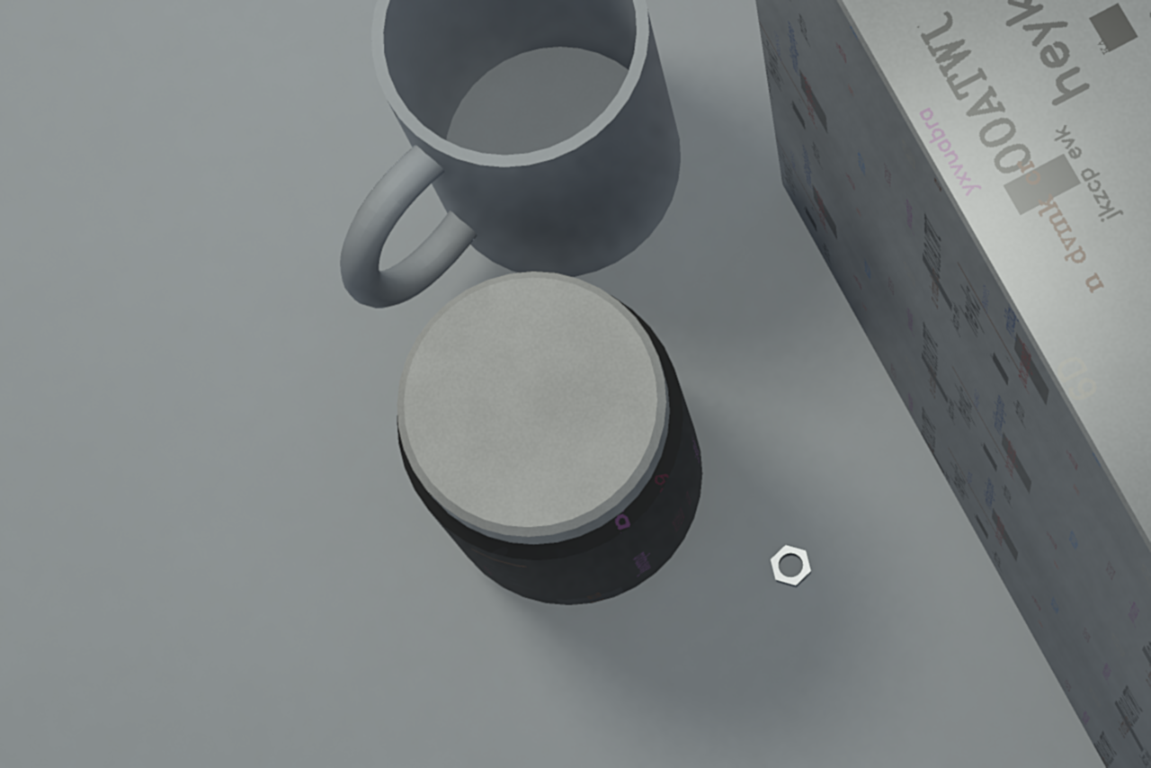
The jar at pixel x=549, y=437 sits 31 inches from the camera.
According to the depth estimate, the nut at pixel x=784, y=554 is 34 inches from the camera.
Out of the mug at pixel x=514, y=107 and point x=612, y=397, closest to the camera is point x=612, y=397.
